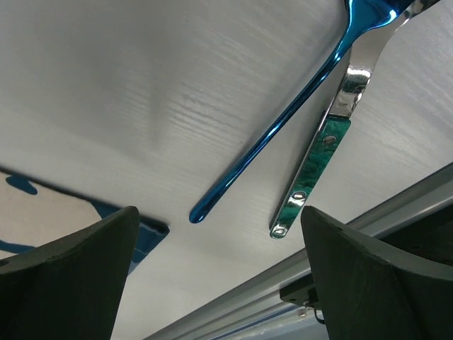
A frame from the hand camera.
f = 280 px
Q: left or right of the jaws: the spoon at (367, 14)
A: right
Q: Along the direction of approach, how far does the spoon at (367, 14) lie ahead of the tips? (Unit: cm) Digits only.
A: 2.6
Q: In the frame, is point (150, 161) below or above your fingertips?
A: above
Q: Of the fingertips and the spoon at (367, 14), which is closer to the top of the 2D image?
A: the spoon at (367, 14)
